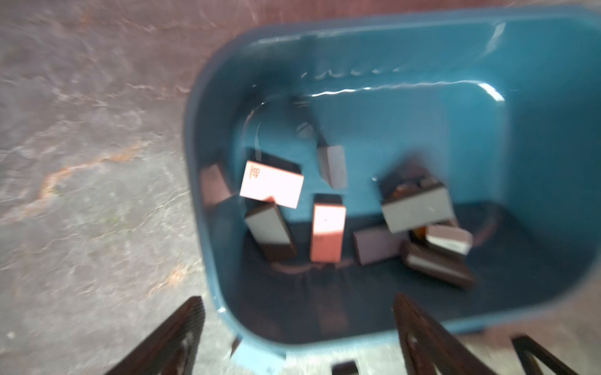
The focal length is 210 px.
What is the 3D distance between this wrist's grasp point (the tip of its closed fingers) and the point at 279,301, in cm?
6.1

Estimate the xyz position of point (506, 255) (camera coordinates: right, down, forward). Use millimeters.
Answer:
(167, 52, 168)

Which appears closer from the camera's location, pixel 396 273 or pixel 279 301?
pixel 279 301

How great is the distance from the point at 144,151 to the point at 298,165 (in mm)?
118

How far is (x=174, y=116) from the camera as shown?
15.9 cm

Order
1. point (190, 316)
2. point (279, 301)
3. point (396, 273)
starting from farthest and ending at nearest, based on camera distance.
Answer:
point (396, 273) → point (279, 301) → point (190, 316)

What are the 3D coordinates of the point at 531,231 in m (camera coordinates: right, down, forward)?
(0.183, 0.033, 0.165)

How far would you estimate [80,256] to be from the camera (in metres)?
0.17

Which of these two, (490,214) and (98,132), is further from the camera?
(490,214)

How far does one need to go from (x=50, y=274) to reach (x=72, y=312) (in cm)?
3.5

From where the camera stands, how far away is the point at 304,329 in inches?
5.20

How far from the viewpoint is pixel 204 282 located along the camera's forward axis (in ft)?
0.60

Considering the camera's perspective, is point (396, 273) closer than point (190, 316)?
No

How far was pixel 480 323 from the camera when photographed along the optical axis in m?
0.13

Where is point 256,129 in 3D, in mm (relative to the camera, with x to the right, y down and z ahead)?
(-31, -40, 160)

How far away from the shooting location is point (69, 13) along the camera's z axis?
0.471ft

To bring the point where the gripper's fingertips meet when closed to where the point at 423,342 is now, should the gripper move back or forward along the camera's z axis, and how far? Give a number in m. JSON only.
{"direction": "back", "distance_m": 0.021}

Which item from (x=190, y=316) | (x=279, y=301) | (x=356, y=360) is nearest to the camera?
(x=190, y=316)

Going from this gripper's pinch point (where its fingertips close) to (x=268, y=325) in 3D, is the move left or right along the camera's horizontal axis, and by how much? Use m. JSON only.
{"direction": "left", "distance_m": 0.019}

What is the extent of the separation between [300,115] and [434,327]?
0.14m

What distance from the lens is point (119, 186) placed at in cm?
16.4

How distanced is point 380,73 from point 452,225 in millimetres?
115

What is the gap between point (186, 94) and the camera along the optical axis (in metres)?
0.16

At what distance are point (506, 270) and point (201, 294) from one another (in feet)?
0.80

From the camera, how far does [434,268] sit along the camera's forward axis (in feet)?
0.49

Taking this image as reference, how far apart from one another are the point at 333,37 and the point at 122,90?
6.06 inches

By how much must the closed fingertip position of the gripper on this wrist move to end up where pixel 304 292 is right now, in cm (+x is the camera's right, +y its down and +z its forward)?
(0.5, 2.4, 6.2)
